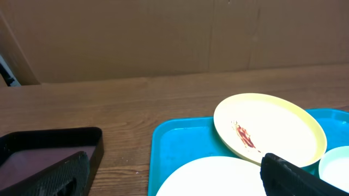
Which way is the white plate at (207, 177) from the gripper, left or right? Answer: right
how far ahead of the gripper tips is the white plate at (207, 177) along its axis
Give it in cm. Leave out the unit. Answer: 11.4
